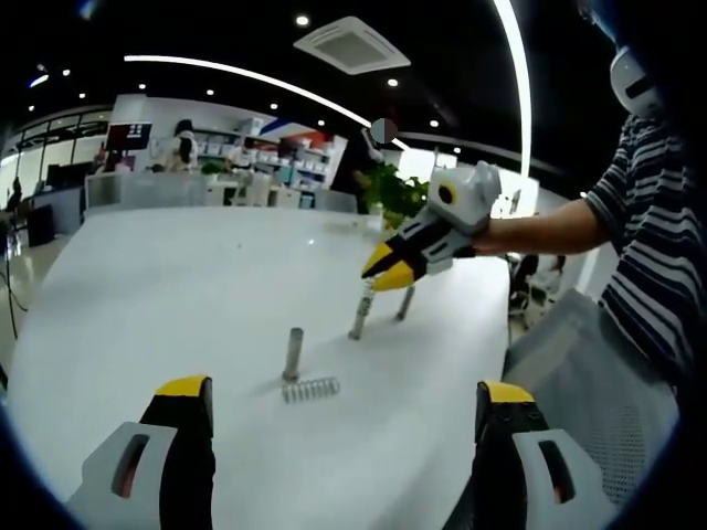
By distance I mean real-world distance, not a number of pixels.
Now find how far the spot at pixel (235, 158) is from the spot at pixel (167, 314). Roughly is fine.
They're about 4120 millimetres apart.

Now find how far the spot at pixel (270, 142) is from the spot at pixel (430, 265). Roughly is fine.
They're about 5338 millimetres apart.

Now find how far the spot at pixel (245, 233) is from the spot at pixel (317, 325). Roughly is fine.
They're about 466 millimetres apart.

